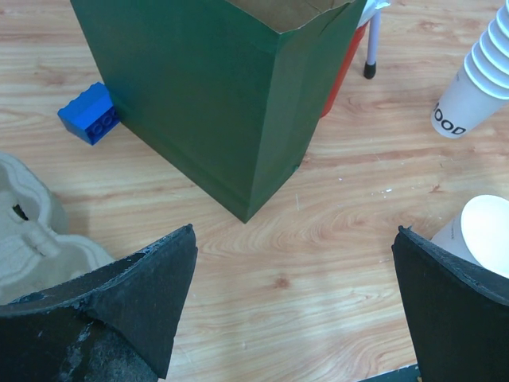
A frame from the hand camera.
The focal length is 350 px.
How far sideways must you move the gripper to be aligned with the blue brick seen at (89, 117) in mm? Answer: left 240 millimetres
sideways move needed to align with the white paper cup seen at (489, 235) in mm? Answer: right 192 millimetres
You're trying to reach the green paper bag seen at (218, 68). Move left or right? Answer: left
